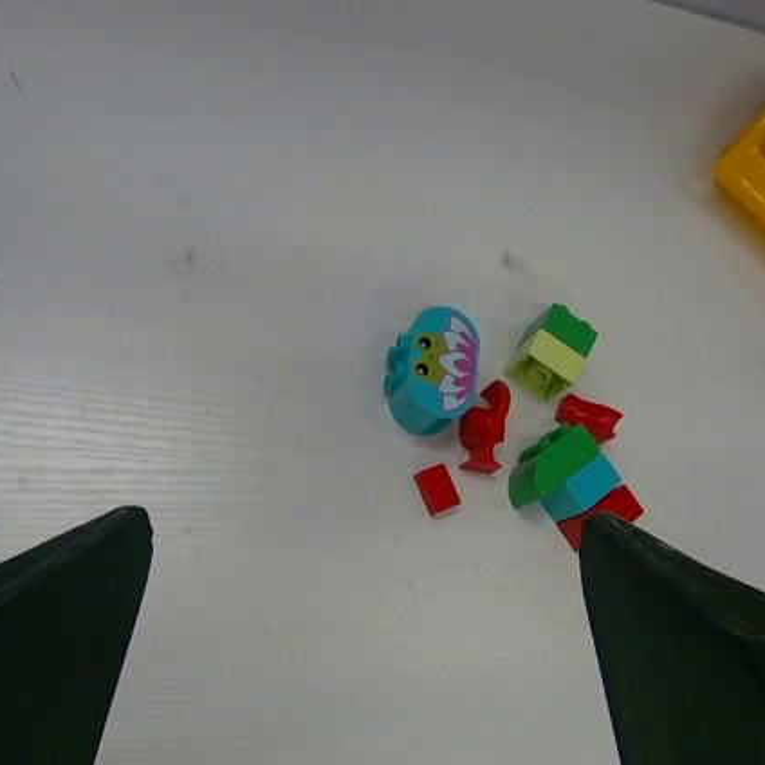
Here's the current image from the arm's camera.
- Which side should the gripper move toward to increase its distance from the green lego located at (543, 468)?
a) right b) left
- b)
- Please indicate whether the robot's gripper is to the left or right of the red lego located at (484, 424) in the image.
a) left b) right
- a)
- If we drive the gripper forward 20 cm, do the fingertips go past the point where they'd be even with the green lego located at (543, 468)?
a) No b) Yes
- b)
